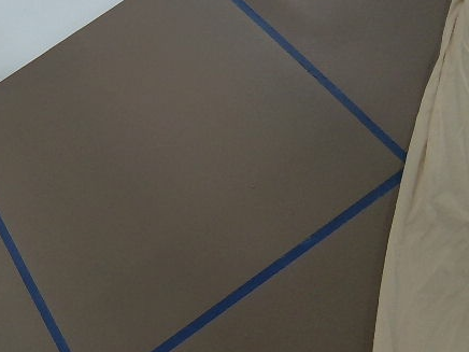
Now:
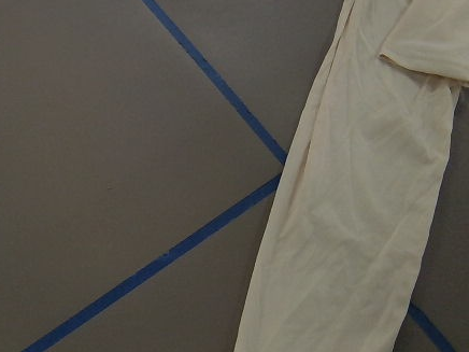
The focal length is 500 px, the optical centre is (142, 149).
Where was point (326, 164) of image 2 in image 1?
[443, 159]
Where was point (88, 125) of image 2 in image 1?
[230, 136]
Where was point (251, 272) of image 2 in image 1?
[384, 252]
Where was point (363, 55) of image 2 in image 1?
[468, 64]
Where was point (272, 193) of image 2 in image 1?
[397, 185]
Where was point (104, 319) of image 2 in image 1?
[261, 292]
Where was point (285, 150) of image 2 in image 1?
[404, 149]
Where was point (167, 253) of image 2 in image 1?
[309, 238]
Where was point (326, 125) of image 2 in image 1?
[440, 126]
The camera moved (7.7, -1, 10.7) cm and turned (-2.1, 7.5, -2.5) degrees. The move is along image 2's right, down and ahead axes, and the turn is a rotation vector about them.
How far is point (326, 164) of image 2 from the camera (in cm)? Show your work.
Match in image 1: (443, 159)
Lens distortion: small
Corrected for the turn = (443, 159) rotated by (2.1, -7.5, 2.5) degrees = (360, 151)
Parallax in x = 360 - 326 = 34 px
Pixels from centre = 360 - 142 = 218 px
Depth = (focal length * move right - pixels from centre * move ahead) / parallax = (500 * 7.7 - 218 * 10.7) / 34 = (3850 - 2332.6) / 34 = 1517.4 / 34 = 44.6 cm
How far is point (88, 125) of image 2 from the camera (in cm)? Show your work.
Match in image 1: (230, 136)
Lens distortion: small
Corrected for the turn = (230, 136) rotated by (2.1, -7.5, 2.5) degrees = (165, 120)
Parallax in x = 165 - 88 = 77 px
Pixels from centre = 165 - 142 = 23 px
Depth = (focal length * move right - pixels from centre * move ahead) / parallax = (500 * 7.7 - 23 * 10.7) / 77 = (3850 - 246.1) / 77 = 3603.9 / 77 = 46.8 cm
